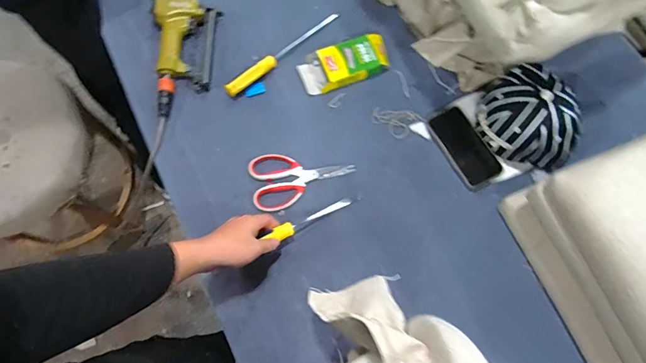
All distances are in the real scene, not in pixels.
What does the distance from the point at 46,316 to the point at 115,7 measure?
2.232ft

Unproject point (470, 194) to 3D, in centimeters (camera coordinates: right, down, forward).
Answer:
(27.1, 2.4, 72.4)

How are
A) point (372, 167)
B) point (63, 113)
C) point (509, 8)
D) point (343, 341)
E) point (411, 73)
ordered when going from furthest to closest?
point (63, 113) > point (411, 73) > point (372, 167) > point (343, 341) > point (509, 8)

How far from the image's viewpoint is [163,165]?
0.743 meters

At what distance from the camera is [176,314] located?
53.20 inches

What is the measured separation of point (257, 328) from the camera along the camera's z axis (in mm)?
650

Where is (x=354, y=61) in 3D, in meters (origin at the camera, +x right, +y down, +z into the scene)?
(0.061, -0.236, 0.773)

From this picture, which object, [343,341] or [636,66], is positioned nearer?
[343,341]

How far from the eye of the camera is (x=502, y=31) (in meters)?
0.521

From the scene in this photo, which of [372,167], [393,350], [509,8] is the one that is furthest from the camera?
[372,167]

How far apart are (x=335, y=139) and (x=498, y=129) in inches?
11.54

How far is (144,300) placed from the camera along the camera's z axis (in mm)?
479

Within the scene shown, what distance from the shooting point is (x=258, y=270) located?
0.684m

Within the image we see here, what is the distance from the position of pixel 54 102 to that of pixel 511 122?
1.045 metres

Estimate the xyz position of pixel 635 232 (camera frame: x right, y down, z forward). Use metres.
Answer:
(0.393, 0.064, 0.497)

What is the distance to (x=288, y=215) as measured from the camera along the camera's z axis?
2.317ft

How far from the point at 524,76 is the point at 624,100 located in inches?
10.59

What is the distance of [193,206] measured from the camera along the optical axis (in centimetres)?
71.6

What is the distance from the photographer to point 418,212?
0.717m

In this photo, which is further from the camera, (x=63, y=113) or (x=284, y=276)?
(x=63, y=113)

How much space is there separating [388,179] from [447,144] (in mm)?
195

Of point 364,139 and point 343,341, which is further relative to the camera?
point 364,139

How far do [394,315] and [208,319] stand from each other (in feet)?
3.472
